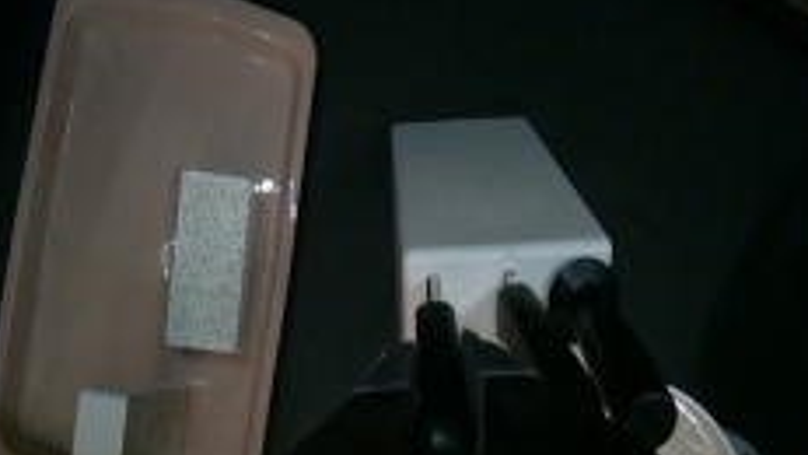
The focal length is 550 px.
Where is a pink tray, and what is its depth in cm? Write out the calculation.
Pixel: (145, 85)
Opposite edges: (14, 232), (283, 274)
Span in the image = √((283 - 14)² + (274 - 232)²) = 272 px
True span ≈ 15.3 cm
Distance from the camera = focal length · true span / span in the image = 550 · 15.3 / 272 = 30.9 cm
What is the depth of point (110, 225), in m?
0.321
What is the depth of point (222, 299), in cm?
29.5
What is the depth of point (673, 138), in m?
0.335
